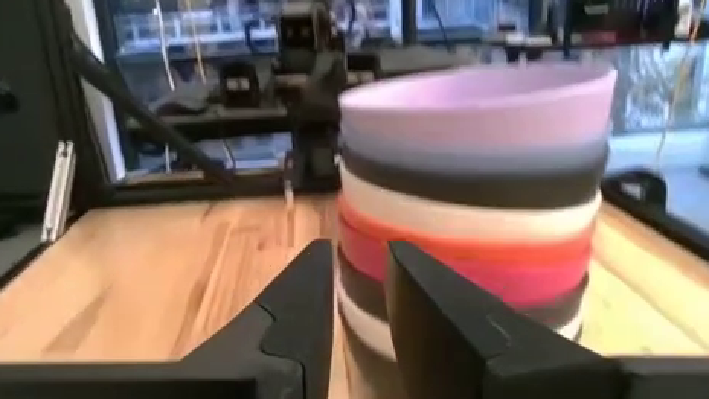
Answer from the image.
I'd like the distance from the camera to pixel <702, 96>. about 406.6 centimetres
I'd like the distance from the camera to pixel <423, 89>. about 32.6 centimetres
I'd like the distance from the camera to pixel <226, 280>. about 51.5 centimetres
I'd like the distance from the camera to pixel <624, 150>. about 394.6 centimetres
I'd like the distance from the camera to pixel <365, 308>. about 28.2 centimetres
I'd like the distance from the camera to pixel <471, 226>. about 23.6 centimetres
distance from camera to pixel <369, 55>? about 56.2 centimetres
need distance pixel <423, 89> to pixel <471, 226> about 12.5 centimetres
